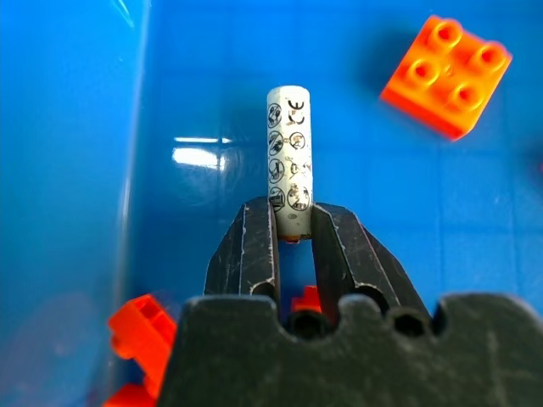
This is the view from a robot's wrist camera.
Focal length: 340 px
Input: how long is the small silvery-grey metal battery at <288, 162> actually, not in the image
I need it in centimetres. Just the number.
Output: 5.2
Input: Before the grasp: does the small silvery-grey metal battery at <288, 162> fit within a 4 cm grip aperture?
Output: Yes
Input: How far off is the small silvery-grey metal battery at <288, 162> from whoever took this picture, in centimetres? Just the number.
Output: 11.0
